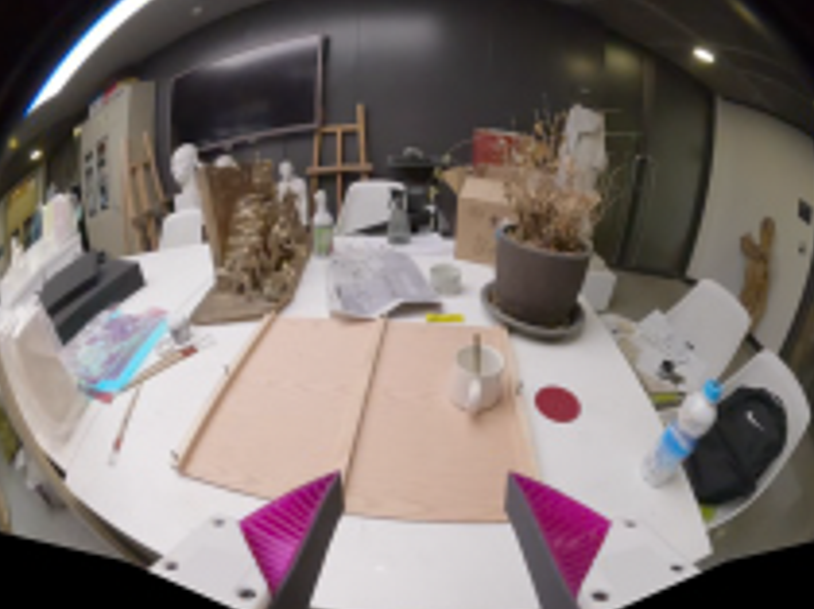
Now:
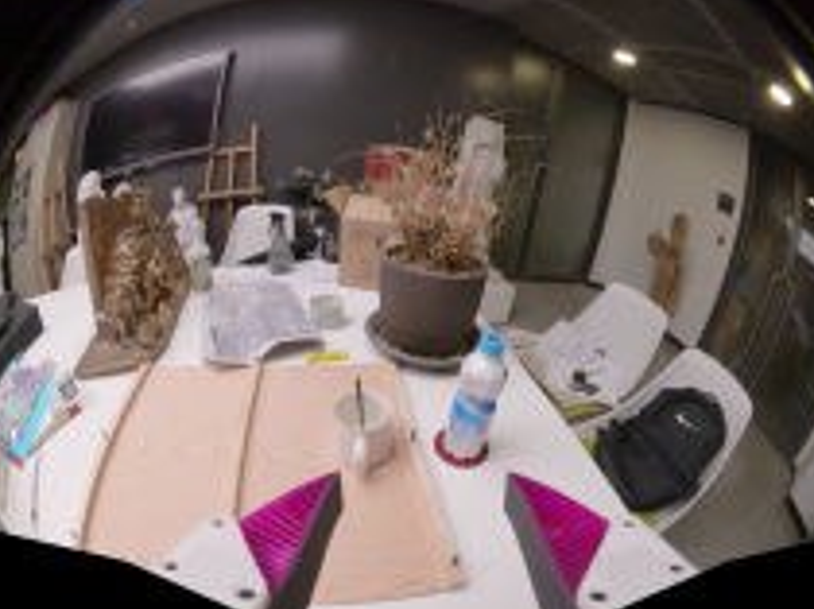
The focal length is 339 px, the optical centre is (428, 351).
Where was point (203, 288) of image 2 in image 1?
[325, 253]
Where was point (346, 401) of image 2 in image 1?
[466, 352]
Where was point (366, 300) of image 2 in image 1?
[480, 272]
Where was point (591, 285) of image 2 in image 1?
[687, 281]
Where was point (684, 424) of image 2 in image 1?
[752, 423]
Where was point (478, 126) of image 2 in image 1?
[579, 114]
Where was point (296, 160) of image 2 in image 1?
[405, 140]
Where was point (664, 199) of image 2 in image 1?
[754, 201]
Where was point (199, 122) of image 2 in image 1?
[301, 100]
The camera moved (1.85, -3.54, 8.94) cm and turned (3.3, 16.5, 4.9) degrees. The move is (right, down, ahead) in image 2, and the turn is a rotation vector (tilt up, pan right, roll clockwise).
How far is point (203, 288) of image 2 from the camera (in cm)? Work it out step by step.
Match in image 1: (325, 253)
Lens distortion: too large to triangulate
Depth: about 83.3 cm
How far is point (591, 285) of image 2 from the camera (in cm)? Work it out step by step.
Match in image 1: (687, 281)
Lens distortion: too large to triangulate
Depth: about 401.2 cm
